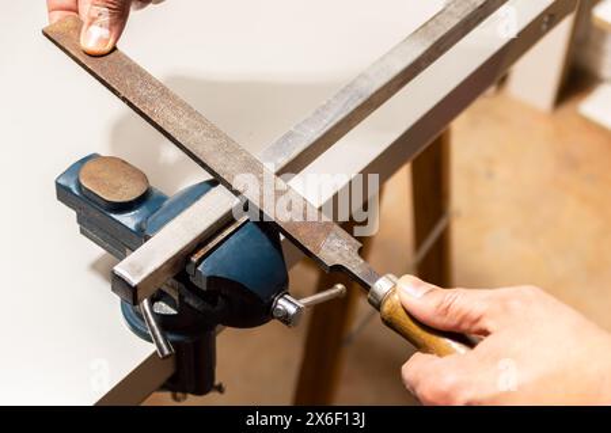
How far away does the round brown disc on vise near (113, 181) sit from the point where this was shot?
A: 33.3 inches B: 72.2 inches

A

What's the camera's distance to the bench vise near (200, 285)?
A: 14.4 inches B: 69.3 inches C: 6.6 inches D: 31.6 inches

D

What distance is there between point (232, 258) and the bench vise near (200, 285)?
A: 3.0 inches B: 0.9 inches C: 1.7 inches

B

Find the distance between the blue vise body near (216, 272) and the camera.
A: 18.2 inches B: 10.6 inches C: 31.2 inches

C

distance from camera to point (288, 116)?
A: 60.8 inches B: 37.7 inches

B

Which is nearer to us in this shot, point (463, 2) or point (232, 258)?
A: point (463, 2) B: point (232, 258)

B

